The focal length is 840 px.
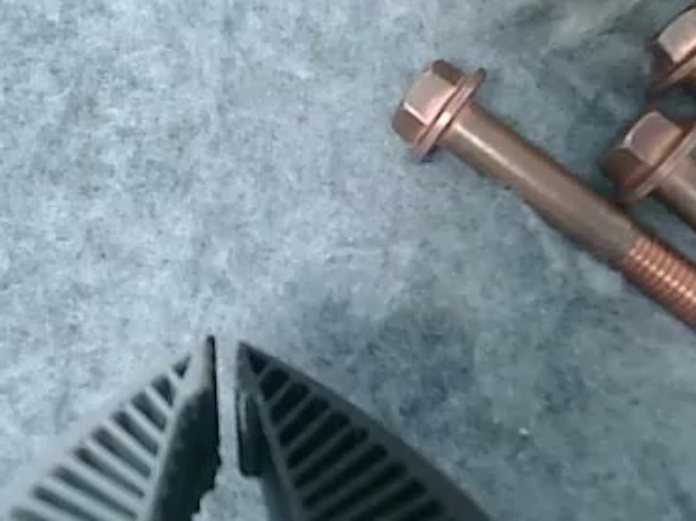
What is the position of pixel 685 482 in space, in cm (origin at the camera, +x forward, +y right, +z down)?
(14.2, 5.6, 3.7)

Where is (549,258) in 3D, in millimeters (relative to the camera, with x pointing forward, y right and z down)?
(151, 36, 0)

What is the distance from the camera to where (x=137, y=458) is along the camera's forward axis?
0.102 meters

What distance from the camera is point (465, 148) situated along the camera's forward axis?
14.6cm

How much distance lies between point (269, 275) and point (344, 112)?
0.034m

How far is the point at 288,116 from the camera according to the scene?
15.6 cm

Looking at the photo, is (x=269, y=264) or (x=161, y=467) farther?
(x=269, y=264)

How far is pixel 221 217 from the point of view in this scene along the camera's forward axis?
0.152 meters

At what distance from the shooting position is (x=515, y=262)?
0.151 m

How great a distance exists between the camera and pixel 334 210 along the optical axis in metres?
0.152

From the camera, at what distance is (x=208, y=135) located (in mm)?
155

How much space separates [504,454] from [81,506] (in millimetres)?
76

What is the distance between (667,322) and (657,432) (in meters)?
0.019

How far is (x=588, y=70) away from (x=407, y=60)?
0.033 metres

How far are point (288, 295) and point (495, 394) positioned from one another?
0.040 m

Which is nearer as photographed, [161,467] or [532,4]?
[161,467]

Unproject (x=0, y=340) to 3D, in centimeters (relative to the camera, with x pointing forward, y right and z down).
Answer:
(14.6, -6.1, 1.4)

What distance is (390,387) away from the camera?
0.477 ft

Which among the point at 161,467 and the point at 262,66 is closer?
the point at 161,467

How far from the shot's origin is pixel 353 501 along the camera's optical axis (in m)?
0.097
